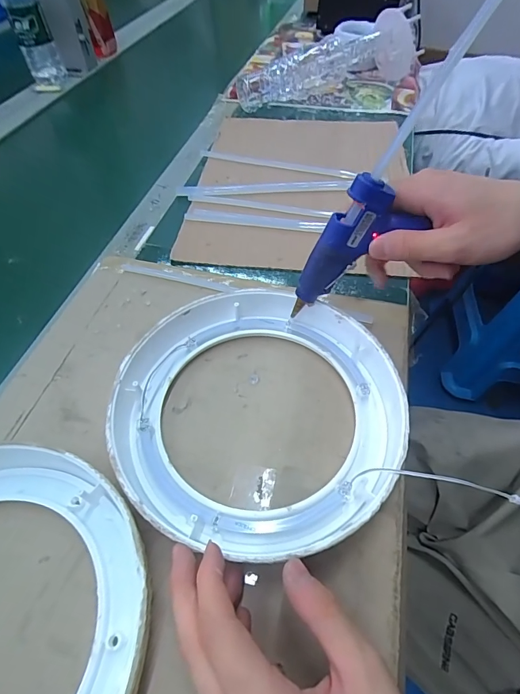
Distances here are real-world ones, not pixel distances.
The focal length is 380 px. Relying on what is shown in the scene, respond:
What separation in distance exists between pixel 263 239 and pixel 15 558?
0.366 m

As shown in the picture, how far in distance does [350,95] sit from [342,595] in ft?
2.532

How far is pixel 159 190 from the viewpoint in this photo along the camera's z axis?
51.7cm

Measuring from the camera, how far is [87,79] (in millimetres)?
809

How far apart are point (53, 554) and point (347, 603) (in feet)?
0.629

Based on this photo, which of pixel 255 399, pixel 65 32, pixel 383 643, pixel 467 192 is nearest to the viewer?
pixel 383 643

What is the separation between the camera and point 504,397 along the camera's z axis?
43.73 inches

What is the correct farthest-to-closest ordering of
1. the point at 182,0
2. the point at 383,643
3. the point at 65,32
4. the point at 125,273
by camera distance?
the point at 182,0
the point at 65,32
the point at 125,273
the point at 383,643

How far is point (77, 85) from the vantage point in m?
0.795

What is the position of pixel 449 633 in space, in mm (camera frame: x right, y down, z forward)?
(168, 254, 339)

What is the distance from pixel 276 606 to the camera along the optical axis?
0.769 ft

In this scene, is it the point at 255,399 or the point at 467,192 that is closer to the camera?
the point at 467,192

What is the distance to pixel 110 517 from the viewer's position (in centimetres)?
26.2

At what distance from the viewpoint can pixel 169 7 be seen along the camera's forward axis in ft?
3.950

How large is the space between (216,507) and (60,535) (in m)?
0.107

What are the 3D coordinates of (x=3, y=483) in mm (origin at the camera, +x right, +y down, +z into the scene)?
(-184, 98, 273)

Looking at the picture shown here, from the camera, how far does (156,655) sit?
22.2 cm

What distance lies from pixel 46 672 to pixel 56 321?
0.894 ft

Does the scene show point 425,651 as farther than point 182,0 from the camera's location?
No

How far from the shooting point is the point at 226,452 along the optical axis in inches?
11.47

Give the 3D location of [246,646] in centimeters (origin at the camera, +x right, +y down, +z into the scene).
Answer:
(-0.6, 13.4, 17.1)

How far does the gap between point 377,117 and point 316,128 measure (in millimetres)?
104

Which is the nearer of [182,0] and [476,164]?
[476,164]
